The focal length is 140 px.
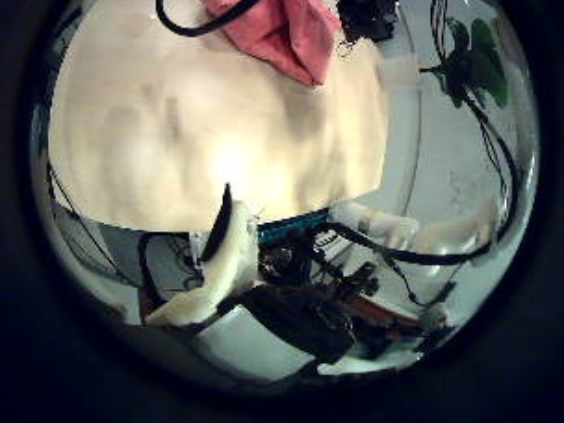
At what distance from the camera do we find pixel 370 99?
1.208ft

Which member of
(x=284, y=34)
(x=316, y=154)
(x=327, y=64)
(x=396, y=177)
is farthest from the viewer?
(x=396, y=177)

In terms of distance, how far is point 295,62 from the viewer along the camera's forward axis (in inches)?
6.16

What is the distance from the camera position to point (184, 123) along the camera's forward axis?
15.4cm

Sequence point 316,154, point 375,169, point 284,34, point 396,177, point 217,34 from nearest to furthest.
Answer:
point 217,34 < point 284,34 < point 316,154 < point 375,169 < point 396,177

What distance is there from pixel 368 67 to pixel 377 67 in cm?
13.7

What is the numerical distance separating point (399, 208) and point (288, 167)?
119.3 centimetres

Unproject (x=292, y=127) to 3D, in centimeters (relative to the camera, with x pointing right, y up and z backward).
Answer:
(2.2, 17.0, -25.3)

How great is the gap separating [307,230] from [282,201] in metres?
0.234

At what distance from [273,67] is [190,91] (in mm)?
163

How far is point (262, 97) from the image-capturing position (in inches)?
7.43

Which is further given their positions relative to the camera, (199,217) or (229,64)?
(199,217)

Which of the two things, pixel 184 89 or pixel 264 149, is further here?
pixel 264 149

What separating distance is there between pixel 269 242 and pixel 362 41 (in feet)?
2.755

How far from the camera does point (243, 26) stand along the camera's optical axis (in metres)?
0.070

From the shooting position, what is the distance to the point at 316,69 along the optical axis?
0.169m

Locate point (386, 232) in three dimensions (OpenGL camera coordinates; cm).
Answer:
(32.3, -10.1, -40.9)

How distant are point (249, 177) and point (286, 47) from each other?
0.267 m

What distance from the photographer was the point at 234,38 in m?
0.090

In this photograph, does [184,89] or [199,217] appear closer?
[184,89]

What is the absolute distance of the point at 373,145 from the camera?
503 mm

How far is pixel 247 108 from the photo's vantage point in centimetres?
18.8

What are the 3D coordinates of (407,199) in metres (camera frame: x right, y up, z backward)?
(0.993, -0.024, -0.933)
